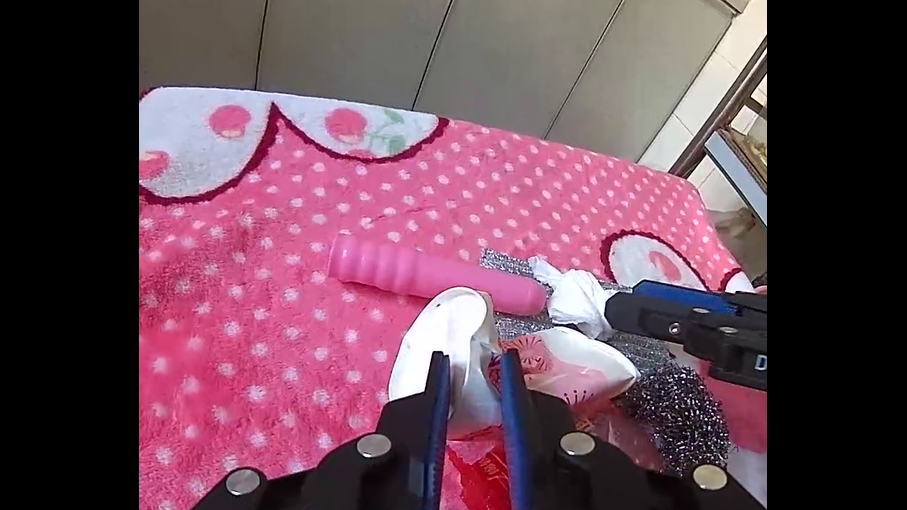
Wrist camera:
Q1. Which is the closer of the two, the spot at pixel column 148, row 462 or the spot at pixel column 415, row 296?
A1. spot at pixel column 148, row 462

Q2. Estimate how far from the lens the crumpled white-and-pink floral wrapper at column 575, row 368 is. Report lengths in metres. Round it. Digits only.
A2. 0.15

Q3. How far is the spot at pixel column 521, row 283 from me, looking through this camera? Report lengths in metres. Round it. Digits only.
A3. 0.22

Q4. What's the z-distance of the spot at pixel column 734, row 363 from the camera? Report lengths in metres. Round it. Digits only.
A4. 0.13

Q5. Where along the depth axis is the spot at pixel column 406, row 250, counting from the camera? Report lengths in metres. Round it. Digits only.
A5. 0.21

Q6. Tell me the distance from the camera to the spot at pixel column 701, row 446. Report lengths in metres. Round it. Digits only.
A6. 0.16

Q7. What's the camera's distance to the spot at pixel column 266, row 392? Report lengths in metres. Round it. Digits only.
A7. 0.16

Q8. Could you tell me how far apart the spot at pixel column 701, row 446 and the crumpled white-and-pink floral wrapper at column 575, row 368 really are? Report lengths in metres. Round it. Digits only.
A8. 0.08

